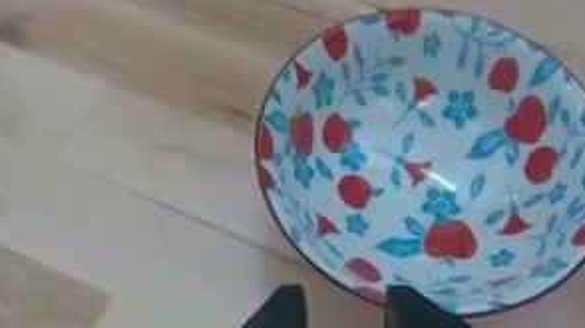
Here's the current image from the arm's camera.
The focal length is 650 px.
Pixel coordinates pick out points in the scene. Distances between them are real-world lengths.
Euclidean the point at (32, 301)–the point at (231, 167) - 3.8 in.
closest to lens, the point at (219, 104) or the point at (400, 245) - The point at (400, 245).
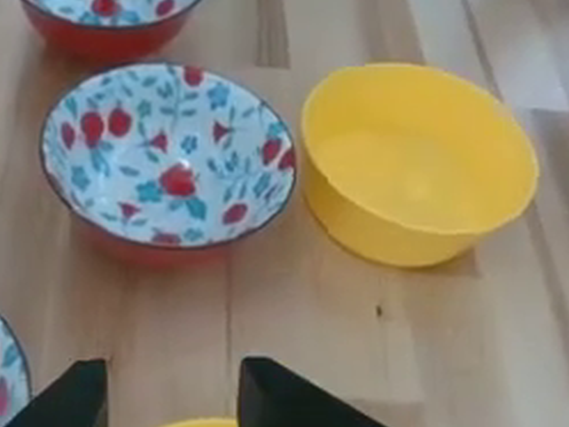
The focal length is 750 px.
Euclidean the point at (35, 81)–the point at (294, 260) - 7.6 in.
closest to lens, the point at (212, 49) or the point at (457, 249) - The point at (457, 249).
